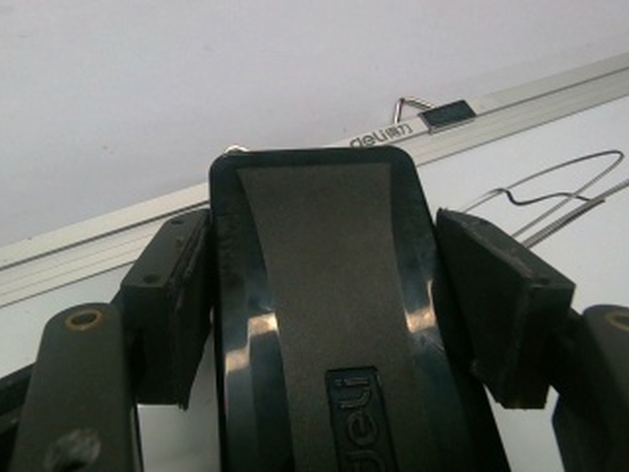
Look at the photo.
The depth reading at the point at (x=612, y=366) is 0.06 m.
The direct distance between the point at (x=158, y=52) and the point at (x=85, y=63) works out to 0.03 m.
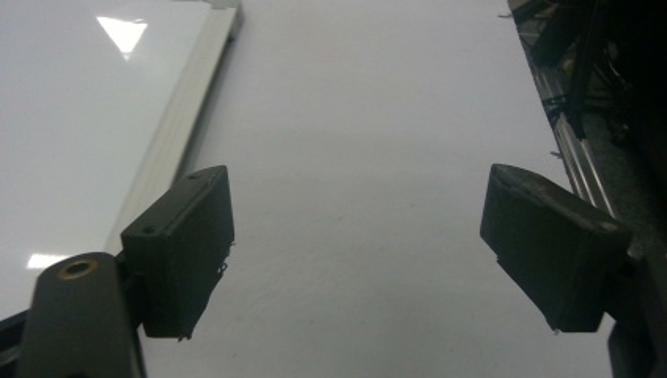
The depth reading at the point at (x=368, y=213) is 0.15 m.
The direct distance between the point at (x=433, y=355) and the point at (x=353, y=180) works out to 0.08 m.
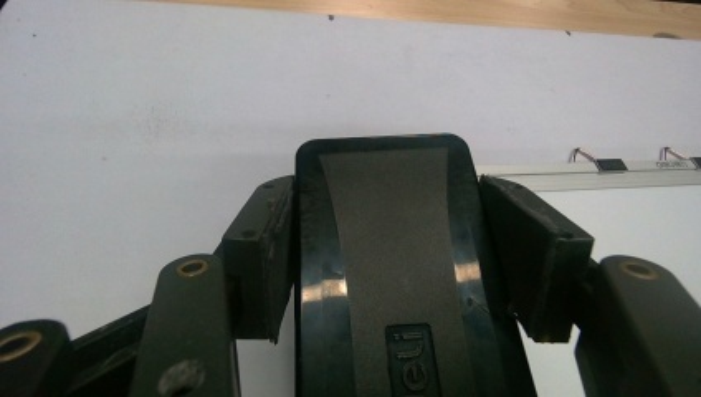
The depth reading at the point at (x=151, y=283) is 0.15 m.
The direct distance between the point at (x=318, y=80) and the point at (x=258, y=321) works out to 0.18 m.
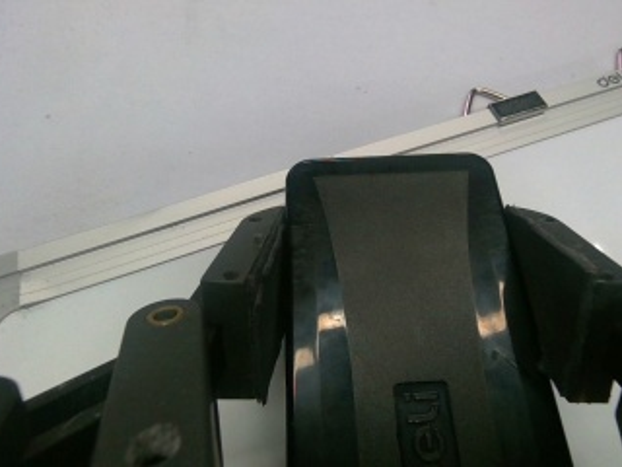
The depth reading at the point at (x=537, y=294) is 0.08 m.
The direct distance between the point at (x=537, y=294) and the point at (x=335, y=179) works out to 0.05 m.
